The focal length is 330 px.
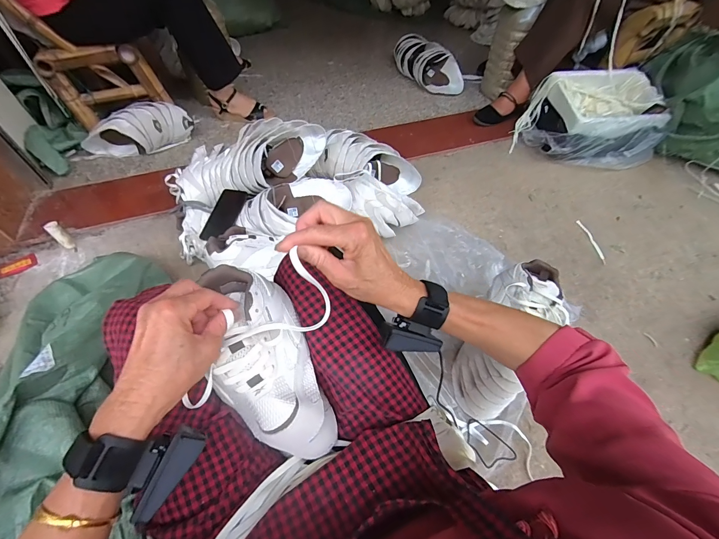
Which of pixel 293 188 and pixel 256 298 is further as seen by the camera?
pixel 293 188

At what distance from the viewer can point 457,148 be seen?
3.841ft

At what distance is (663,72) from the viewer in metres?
1.113

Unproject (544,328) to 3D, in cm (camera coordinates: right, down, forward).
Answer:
(19.9, 6.4, 35.0)

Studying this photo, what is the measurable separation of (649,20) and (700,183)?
55.4 cm

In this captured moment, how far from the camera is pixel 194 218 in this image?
0.842 metres

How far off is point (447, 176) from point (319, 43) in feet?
3.863

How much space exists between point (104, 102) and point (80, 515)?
52.61 inches

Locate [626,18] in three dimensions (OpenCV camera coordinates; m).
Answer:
(0.862, -0.810, 1.048)

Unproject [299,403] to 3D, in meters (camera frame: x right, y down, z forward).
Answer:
(-0.065, 0.147, 0.357)

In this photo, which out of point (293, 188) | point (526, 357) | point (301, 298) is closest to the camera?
point (526, 357)

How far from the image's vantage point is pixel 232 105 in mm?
1201

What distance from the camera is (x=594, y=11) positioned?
99.9 cm

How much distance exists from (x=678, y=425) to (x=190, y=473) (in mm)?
1020

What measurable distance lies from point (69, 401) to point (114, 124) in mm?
931

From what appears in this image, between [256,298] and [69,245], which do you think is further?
[69,245]

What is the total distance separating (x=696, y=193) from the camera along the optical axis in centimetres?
108.1

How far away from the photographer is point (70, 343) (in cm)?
48.7

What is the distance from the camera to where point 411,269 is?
927 millimetres

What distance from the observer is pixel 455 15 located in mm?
1748

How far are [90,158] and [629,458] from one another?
151.7cm

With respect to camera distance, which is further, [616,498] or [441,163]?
[441,163]

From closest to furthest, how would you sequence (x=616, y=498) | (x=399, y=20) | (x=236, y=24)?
(x=616, y=498) < (x=236, y=24) < (x=399, y=20)
